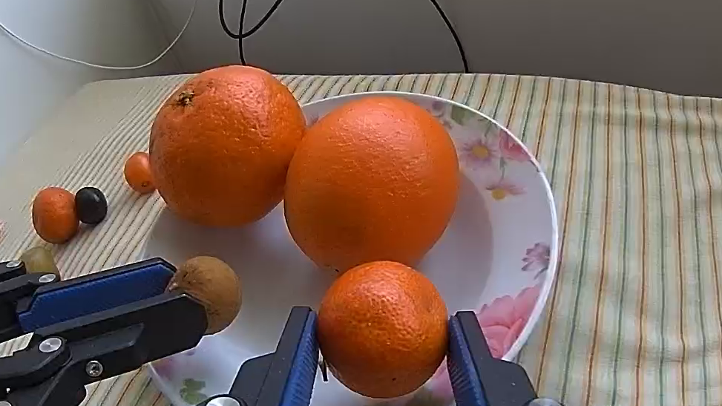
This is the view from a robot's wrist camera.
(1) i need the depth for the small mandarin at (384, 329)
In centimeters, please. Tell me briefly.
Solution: 10.6 cm.
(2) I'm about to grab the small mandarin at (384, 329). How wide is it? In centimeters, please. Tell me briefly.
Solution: Best guess: 3.3 cm.
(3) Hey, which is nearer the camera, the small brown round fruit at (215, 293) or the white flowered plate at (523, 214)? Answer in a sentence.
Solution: The closer one is the small brown round fruit.
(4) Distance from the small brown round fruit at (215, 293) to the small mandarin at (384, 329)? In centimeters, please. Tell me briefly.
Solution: Best guess: 6.1 cm.
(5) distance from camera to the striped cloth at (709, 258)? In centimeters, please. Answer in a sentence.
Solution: I'd estimate 16.3 cm.
